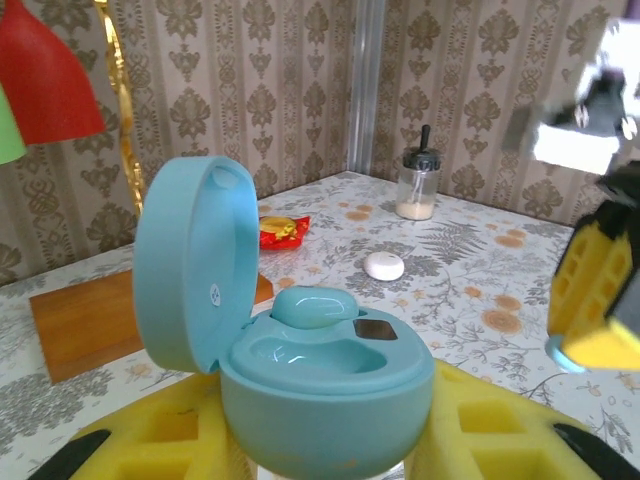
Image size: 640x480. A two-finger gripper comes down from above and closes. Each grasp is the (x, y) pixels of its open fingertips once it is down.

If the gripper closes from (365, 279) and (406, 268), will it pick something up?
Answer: Yes

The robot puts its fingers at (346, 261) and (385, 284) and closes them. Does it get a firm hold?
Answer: No

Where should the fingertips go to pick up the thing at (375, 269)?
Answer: [[355, 267], [411, 274]]

